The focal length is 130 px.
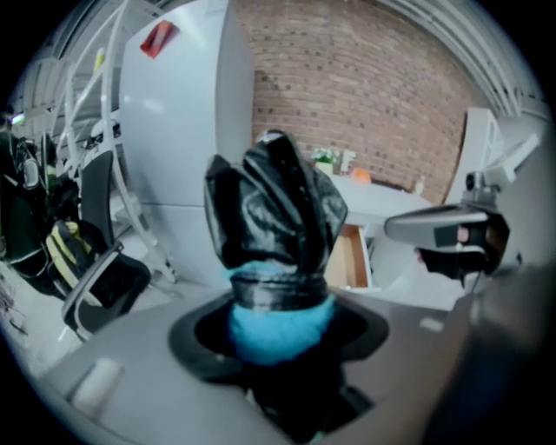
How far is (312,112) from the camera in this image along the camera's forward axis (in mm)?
701

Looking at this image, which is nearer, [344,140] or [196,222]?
[196,222]

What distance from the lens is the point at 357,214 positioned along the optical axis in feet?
1.57

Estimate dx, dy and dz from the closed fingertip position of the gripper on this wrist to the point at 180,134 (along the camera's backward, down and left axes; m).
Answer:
(-0.207, -0.342, 0.331)

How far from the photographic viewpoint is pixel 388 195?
65.5 cm

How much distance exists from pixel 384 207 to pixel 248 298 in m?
0.63

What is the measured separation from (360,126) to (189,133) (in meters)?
1.02

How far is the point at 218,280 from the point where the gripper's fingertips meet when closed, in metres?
0.83

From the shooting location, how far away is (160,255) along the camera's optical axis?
2.204 ft

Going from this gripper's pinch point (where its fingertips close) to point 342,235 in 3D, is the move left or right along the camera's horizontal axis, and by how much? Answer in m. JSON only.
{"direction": "right", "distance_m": 0.307}

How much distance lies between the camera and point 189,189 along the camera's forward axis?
1.407ft

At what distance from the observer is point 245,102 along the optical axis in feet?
1.72

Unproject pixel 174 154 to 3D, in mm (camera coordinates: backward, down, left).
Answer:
(-352, -238, 365)

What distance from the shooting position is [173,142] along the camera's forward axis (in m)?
0.33

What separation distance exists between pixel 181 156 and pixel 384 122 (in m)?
1.24

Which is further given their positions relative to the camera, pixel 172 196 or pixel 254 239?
pixel 172 196

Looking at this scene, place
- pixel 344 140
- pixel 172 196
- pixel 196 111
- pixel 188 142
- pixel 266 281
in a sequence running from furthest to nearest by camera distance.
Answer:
pixel 344 140 → pixel 172 196 → pixel 188 142 → pixel 196 111 → pixel 266 281

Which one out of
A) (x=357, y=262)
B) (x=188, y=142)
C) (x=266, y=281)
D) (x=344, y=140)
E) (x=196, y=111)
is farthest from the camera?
(x=344, y=140)

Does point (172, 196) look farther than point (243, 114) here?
No

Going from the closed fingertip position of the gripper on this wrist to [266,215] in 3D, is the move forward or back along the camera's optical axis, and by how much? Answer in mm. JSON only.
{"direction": "back", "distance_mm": 44}

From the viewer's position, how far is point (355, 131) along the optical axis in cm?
73.2

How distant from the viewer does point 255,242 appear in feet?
0.23

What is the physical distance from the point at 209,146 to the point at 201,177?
113 millimetres

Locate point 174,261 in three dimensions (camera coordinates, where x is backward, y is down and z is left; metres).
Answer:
(-0.691, 0.247, 0.675)

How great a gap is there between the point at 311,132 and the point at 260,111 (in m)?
0.38

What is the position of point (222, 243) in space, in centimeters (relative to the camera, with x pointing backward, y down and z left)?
(-6.6, 1.1, 3.0)

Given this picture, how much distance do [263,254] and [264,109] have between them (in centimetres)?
100.8
